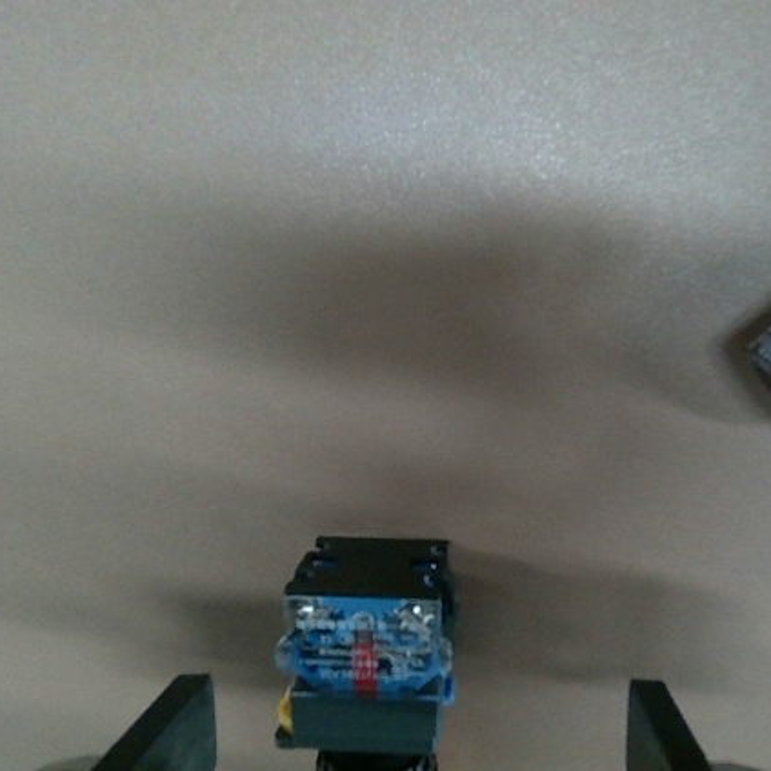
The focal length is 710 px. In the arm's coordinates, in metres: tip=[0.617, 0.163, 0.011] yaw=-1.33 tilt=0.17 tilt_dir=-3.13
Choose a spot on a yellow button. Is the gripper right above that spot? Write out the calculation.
Yellow button: at (364, 702)
Spot straight below the gripper: (427, 695)
Error right in the picture ~ -0.013 m
Error up in the picture ~ 0.007 m
Picture right, in the arm's axes = (cos(yaw), sin(yaw)) = (cos(-1.33), sin(-1.33)) = (0.238, -0.971)
Picture up, in the arm's axes = (-sin(yaw), cos(yaw)) = (0.971, 0.238)
Move = error right * picture right + error up * picture up = -0.013 * (0.238, -0.971) + 0.007 * (0.971, 0.238) = (0.004, 0.014) m
Goal = tip + move = (0.617, 0.163) + (0.004, 0.014) = (0.621, 0.177) m
Length of the move = sqrt(0.004**2 + 0.014**2) = 0.015 m
Lined up (within 0.02 m)? 0.015 < 0.02, so yes
